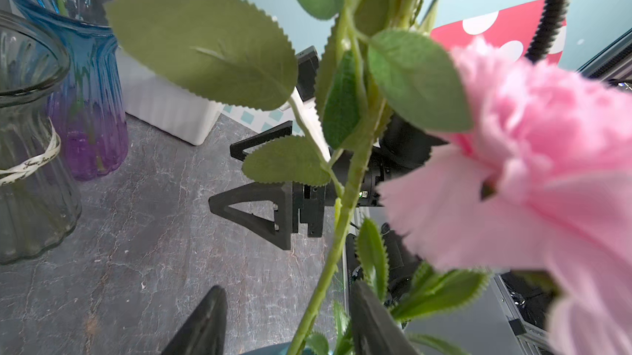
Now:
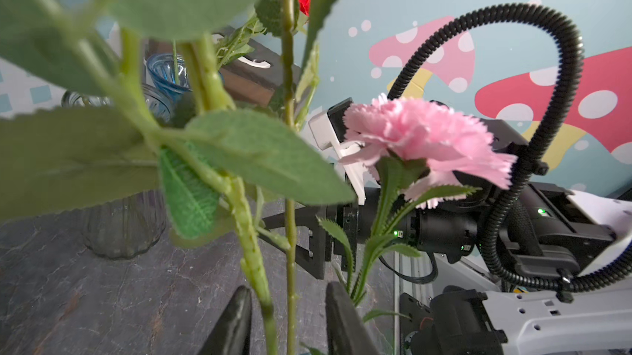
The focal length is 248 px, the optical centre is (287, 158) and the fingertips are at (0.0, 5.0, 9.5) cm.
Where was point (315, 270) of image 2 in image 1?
[281, 241]
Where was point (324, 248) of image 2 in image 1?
[291, 221]
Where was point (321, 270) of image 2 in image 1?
[288, 241]
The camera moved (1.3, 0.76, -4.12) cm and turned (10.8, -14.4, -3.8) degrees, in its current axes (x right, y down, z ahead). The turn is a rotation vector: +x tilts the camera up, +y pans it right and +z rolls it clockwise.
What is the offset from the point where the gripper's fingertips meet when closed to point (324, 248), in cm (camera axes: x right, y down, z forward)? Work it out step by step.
In image 1: (291, 221)
Lens distortion: small
Without the rotation = (291, 221) rotated by (-10.8, 14.4, 3.8) degrees = (351, 280)
Disparity in y = 280 − 248 = 32 px
Pixels from centre = 280 − 158 = 122 px
Depth = (focal length × move down − pixels from centre × move ahead) / disparity = (248 × 0.76 − 122 × (-4.12)) / 32 = (188.48 − (-502.64)) / 32 = 691.12 / 32 = 21.6 cm
Right of the camera ≈ 3.3 cm
Down from the camera ≈ 7.3 cm
From the fingertips = (right, down, depth) − fingertips = (3.3, 7.3, 21.6) − (0.0, 5.0, 9.5) = (3.3, 2.3, 12.1) cm
Would the fingertips close on that exact spot? no
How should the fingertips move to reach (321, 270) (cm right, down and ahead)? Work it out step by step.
In image 1: (288, 241)
Lens distortion: small
Without the rotation = (288, 241) rotated by (-10.8, 14.4, 3.8) degrees = (347, 303)
Disparity in y = 303 − 270 = 33 px
Pixels from centre = 303 − 158 = 145 px
Depth = (focal length × move down − pixels from centre × move ahead) / disparity = (248 × 0.76 − 145 × (-4.12)) / 33 = (188.48 − (-597.4)) / 33 = 785.88 / 33 = 23.8 cm
Right of the camera ≈ 3.3 cm
Down from the camera ≈ 10.1 cm
From the fingertips = (right, down, depth) − fingertips = (3.3, 10.1, 23.8) − (0.0, 5.0, 9.5) = (3.3, 5.1, 14.3) cm
Would the fingertips close on that exact spot? no
